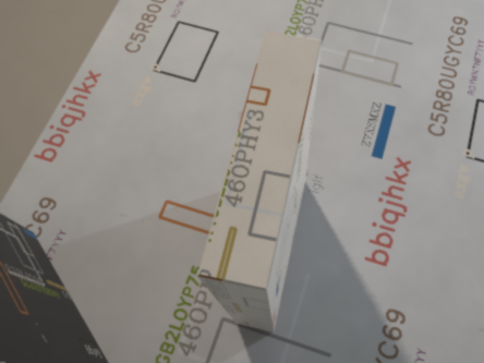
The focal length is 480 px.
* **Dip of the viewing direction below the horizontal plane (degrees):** 67°
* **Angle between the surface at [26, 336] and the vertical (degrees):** 0°
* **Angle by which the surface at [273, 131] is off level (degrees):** 0°
